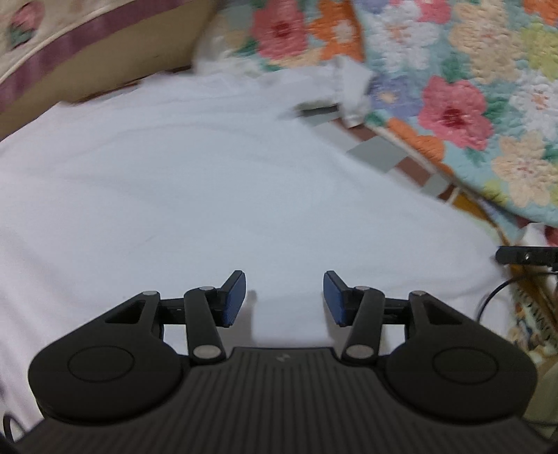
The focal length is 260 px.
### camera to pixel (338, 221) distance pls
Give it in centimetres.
26.2 centimetres

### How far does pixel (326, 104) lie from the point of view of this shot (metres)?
0.434 metres

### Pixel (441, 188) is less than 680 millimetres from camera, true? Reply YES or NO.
YES

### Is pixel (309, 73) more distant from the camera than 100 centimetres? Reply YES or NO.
NO

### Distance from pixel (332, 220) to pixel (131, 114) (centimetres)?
30.8 centimetres

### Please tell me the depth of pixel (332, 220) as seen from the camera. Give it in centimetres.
26.1 centimetres

